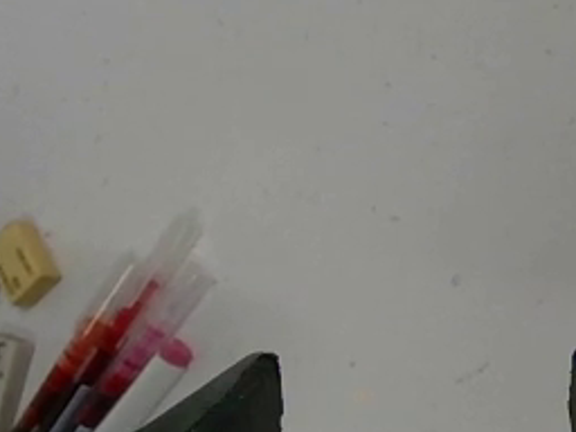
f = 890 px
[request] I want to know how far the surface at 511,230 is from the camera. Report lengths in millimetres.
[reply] I'd estimate 312 mm.
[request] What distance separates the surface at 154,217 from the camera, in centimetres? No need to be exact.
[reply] Approximately 39 cm.
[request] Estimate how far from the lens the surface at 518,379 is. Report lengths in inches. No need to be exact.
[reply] About 12 in from the camera.
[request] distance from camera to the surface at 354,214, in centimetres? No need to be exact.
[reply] 35 cm from the camera.
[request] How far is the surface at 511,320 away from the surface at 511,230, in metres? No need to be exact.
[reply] 0.03 m
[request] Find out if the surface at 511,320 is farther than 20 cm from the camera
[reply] yes
